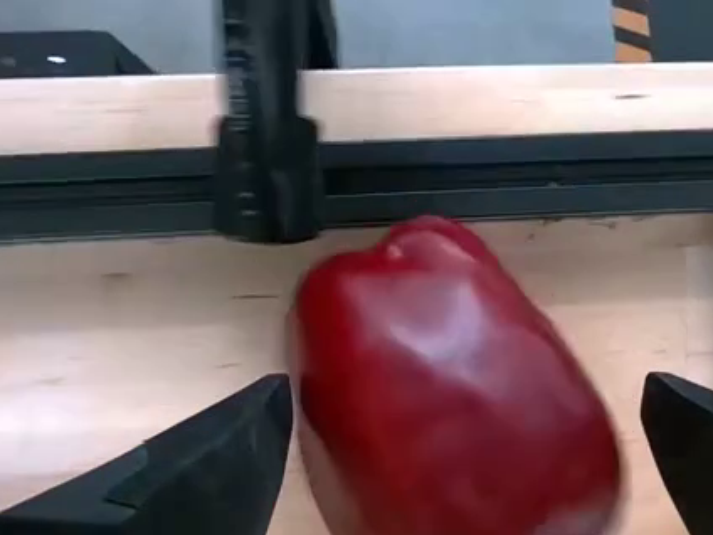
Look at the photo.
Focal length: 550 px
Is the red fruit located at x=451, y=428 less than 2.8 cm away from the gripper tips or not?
yes
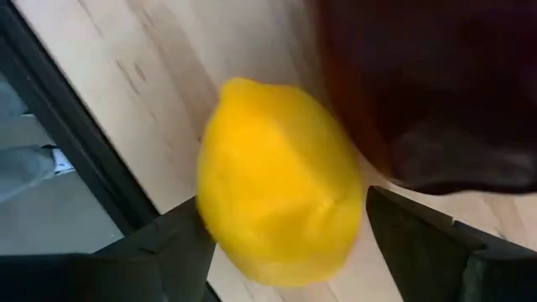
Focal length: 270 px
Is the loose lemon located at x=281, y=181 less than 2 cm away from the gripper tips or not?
no
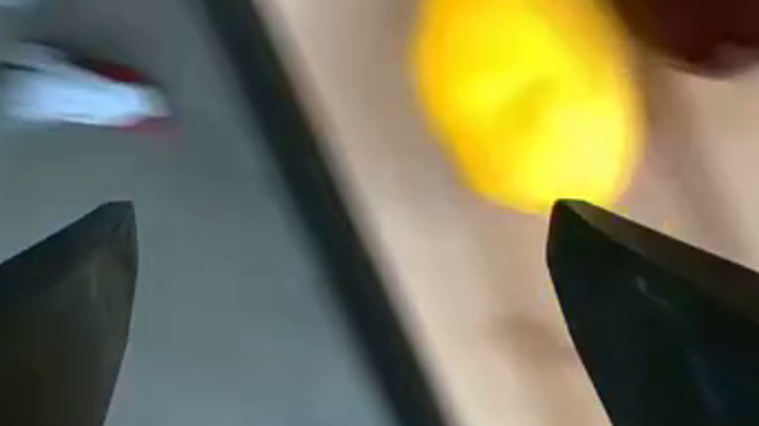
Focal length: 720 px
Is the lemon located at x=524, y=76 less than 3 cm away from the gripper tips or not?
no
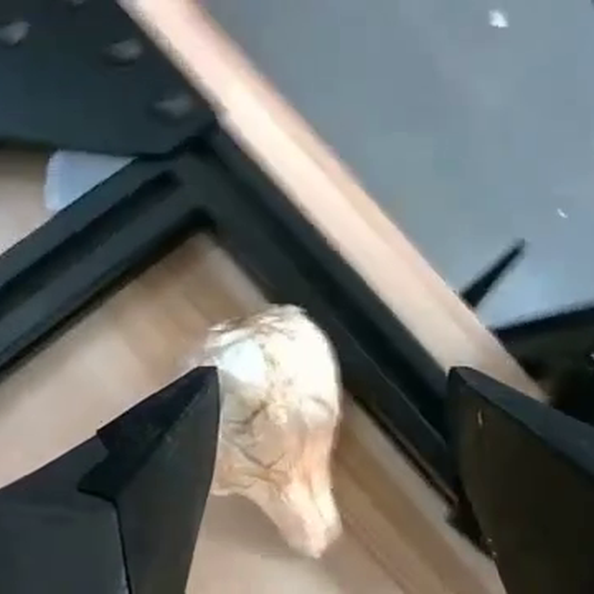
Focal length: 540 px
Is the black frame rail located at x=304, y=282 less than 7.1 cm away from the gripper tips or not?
yes
